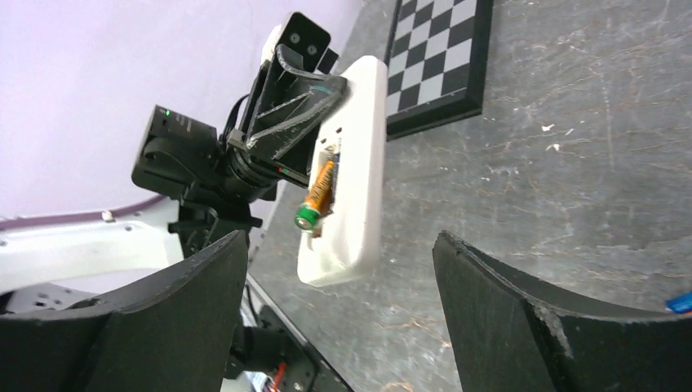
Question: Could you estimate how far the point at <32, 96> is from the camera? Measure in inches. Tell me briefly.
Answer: Looking through the camera, the point at <32, 96> is about 22.0 inches away.

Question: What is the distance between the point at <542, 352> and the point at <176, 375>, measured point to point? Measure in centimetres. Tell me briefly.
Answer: Between the point at <542, 352> and the point at <176, 375>, the distance is 8.2 centimetres.

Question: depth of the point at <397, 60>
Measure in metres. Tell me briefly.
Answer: Relative to the camera, the point at <397, 60> sits at a depth of 0.523 metres.

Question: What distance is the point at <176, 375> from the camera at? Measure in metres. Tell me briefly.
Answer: In camera coordinates, the point at <176, 375> has a depth of 0.085 metres.

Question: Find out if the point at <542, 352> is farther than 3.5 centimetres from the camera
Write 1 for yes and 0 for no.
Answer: 1

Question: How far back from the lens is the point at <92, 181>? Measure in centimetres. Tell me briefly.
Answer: The range from the camera to the point at <92, 181> is 62.4 centimetres.

